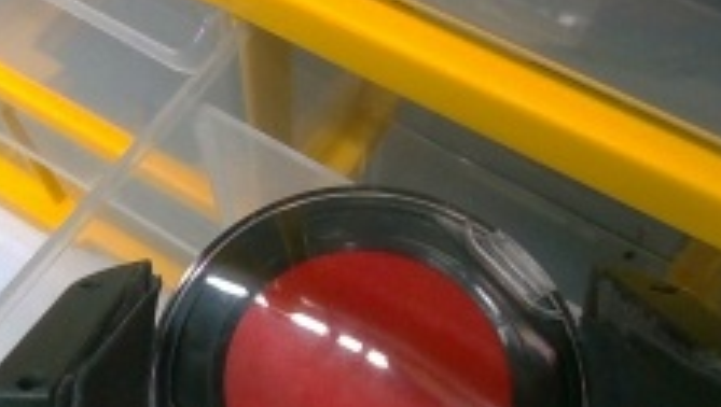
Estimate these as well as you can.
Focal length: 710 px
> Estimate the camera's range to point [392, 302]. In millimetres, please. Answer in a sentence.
The z-distance from the camera to point [392, 302] is 88 millimetres.
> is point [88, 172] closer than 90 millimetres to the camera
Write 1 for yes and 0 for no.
0
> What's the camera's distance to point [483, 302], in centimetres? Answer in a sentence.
In this image, the depth of point [483, 302] is roughly 8.9 centimetres.
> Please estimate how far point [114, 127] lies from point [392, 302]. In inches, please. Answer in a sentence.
From point [114, 127] to point [392, 302] it is 6.2 inches.
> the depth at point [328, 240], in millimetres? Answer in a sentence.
Point [328, 240] has a depth from the camera of 92 millimetres.
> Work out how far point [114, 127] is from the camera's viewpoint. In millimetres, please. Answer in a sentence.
Point [114, 127] is at a depth of 218 millimetres.
